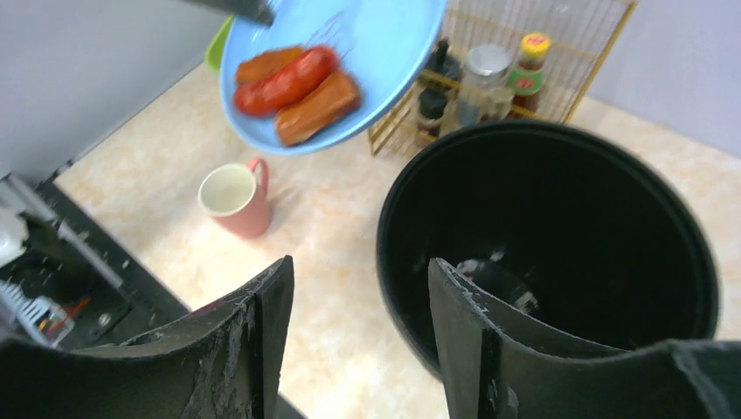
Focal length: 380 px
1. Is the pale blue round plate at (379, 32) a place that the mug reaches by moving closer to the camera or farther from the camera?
closer
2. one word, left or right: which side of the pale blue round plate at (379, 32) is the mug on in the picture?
left
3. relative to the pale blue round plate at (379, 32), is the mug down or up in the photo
down
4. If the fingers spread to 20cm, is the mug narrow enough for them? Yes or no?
yes
